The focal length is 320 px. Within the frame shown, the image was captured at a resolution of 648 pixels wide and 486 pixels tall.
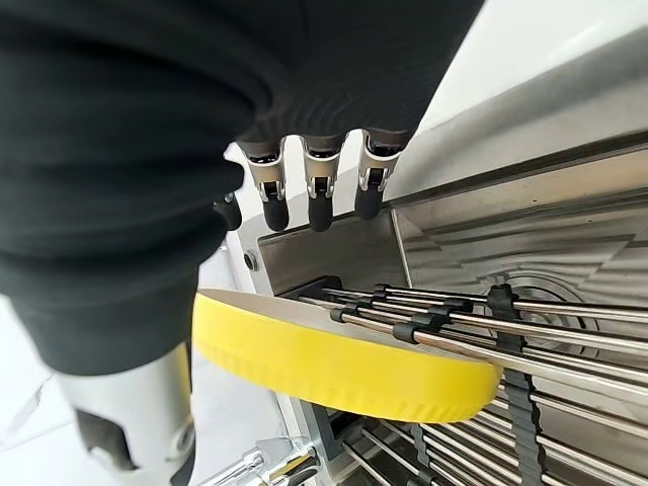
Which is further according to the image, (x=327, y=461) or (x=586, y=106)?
(x=327, y=461)

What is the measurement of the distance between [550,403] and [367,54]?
0.201 meters

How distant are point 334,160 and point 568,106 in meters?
0.087

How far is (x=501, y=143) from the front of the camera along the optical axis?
0.128 meters

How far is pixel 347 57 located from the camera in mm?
66

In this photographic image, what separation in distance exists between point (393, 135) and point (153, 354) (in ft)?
0.342

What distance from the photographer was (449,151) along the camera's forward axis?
0.495ft

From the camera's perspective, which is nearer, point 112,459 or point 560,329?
point 112,459

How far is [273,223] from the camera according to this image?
0.181 meters

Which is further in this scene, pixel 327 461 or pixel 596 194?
pixel 327 461

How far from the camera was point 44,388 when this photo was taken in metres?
0.410

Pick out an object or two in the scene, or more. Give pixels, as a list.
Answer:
- plate [343,356]

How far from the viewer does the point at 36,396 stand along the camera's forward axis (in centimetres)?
40.8

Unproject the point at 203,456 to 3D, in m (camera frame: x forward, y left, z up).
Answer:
(0.505, 0.165, -0.310)

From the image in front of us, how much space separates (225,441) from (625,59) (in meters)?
0.600

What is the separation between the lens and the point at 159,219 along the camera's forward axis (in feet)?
0.169

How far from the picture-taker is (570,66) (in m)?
0.103

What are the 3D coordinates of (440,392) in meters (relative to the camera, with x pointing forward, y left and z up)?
(0.137, -0.057, -0.057)
